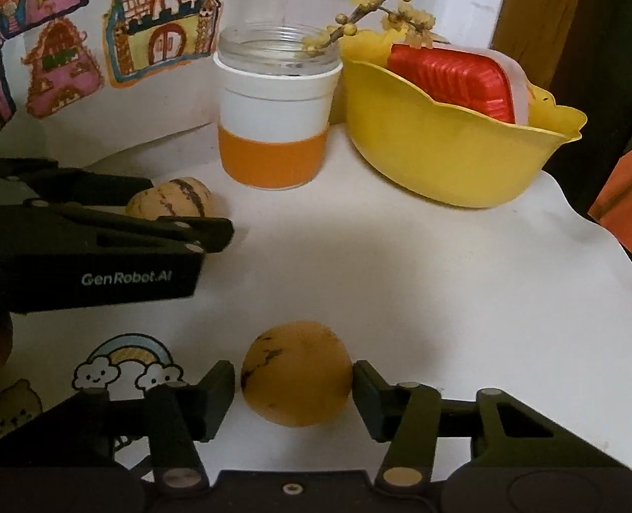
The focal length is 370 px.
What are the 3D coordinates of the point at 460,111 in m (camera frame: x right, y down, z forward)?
(0.082, -0.082, 0.190)

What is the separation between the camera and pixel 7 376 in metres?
0.140

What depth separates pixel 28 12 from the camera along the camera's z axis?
4.82 inches

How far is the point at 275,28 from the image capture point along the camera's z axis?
231mm

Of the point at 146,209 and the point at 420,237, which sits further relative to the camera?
the point at 420,237

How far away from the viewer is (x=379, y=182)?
11.68 inches

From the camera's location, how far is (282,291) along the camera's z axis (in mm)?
209

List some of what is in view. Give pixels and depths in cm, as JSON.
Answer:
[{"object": "white table", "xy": [439, 294], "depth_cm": 22.4}, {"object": "yellow bowl", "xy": [449, 153], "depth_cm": 22.6}]

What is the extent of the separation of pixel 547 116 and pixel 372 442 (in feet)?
0.934

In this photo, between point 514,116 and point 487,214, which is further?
point 487,214

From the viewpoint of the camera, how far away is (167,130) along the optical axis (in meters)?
0.248

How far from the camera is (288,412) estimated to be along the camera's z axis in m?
0.123

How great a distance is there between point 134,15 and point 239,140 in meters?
0.111

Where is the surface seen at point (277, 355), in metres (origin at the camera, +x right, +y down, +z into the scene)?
(-0.013, 0.034, 0.127)

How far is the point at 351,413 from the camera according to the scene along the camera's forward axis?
0.165 meters

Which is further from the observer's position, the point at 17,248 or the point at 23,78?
the point at 23,78

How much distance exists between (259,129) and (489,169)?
154mm

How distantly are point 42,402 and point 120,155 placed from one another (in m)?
0.174
